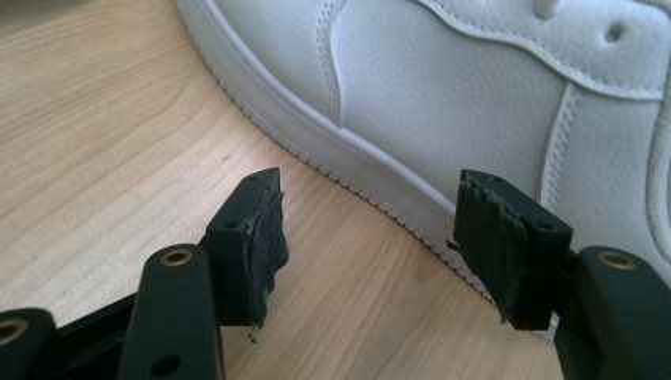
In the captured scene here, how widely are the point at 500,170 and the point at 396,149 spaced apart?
0.035m

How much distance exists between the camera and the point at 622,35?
0.079 meters

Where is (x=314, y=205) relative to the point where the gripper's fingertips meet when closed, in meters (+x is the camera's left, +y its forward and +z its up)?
(0.019, 0.032, 0.001)

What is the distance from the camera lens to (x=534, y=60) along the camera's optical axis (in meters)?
0.089

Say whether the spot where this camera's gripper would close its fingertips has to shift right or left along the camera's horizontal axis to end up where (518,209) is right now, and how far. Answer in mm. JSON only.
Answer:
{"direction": "right", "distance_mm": 30}

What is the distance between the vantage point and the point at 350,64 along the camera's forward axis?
0.115m

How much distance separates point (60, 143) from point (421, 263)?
149 millimetres

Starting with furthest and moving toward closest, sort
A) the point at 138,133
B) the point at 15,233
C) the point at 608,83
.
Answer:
1. the point at 138,133
2. the point at 15,233
3. the point at 608,83

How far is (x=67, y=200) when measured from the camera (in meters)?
0.117

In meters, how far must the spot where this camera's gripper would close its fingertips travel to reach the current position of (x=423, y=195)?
0.028

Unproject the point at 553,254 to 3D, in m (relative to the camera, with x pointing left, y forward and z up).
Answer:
(-0.044, 0.069, -0.013)

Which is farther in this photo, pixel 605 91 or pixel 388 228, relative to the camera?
pixel 388 228

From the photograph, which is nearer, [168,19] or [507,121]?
[507,121]

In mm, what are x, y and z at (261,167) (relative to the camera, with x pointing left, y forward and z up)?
(31, 145, 10)

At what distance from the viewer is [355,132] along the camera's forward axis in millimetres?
126

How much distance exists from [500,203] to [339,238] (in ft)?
0.252

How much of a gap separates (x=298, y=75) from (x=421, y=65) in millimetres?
43

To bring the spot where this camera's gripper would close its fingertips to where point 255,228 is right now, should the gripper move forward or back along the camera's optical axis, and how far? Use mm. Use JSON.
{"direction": "back", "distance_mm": 36}

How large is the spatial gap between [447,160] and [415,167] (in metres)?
0.012

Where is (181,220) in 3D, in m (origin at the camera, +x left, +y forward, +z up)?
(0.057, 0.127, -0.011)

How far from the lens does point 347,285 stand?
0.137 meters

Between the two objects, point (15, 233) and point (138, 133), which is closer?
point (15, 233)

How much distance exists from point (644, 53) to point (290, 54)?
0.321ft

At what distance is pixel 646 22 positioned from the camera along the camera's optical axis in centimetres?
7.7

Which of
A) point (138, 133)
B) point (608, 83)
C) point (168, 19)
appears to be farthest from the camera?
point (168, 19)

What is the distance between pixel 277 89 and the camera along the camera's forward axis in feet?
0.426

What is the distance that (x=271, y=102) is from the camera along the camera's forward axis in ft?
0.444
